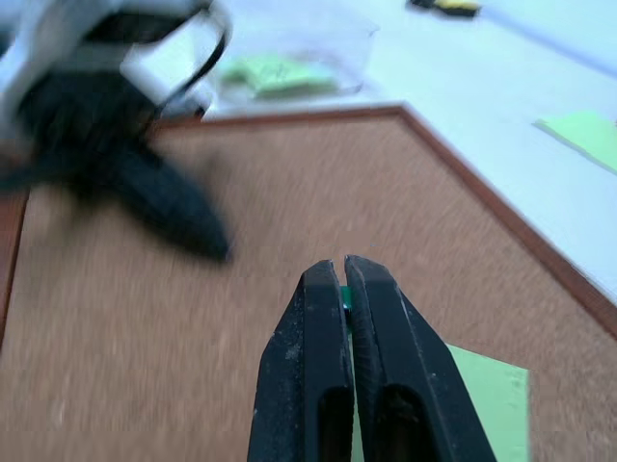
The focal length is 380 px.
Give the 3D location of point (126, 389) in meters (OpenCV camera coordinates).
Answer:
(-0.064, 0.057, 0.136)

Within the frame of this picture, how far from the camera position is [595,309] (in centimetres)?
19.7

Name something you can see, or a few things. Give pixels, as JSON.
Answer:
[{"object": "green note", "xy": [487, 395]}, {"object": "pushpins", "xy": [345, 298]}]

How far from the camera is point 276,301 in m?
0.171

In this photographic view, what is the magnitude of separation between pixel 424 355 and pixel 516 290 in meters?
0.162

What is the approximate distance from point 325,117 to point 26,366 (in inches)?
9.54

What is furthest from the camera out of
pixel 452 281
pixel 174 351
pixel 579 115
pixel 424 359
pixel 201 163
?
pixel 579 115

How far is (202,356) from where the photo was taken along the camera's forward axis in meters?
0.148

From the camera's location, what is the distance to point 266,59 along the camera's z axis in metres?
0.349

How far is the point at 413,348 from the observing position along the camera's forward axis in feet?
0.214

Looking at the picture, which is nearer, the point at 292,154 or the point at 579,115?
the point at 292,154

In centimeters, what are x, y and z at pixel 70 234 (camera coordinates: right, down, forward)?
(-11.1, 0.2, 18.0)

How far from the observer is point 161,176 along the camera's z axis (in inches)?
7.08

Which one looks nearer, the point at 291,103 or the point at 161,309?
the point at 161,309

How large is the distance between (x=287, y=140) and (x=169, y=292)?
14.4cm

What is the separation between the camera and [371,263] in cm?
9.0

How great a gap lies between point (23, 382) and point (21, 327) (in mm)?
23

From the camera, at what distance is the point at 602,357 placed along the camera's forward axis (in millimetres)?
176
